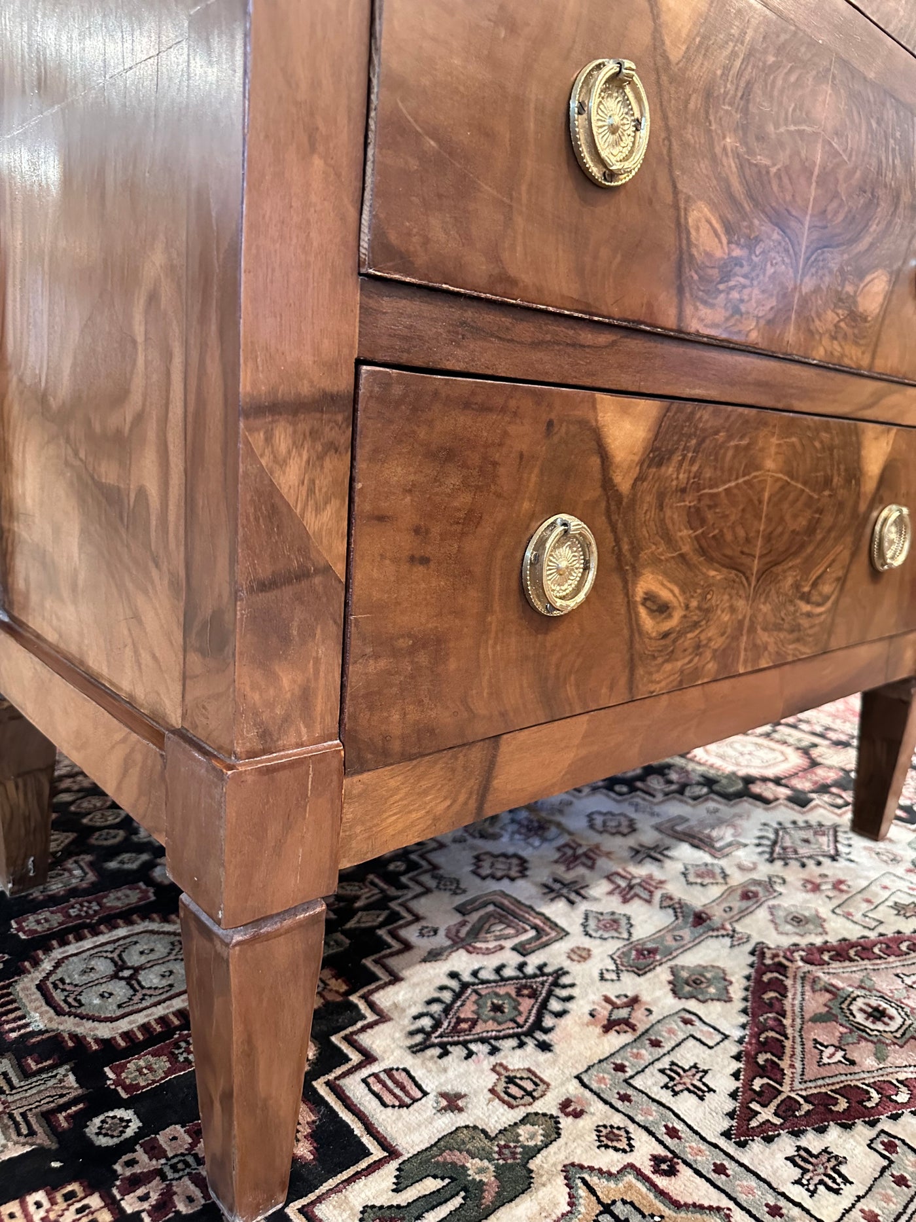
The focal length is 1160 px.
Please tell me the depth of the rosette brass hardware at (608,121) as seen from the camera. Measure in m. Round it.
0.55
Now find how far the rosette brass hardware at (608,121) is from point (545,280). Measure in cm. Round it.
8
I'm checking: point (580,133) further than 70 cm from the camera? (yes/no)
No
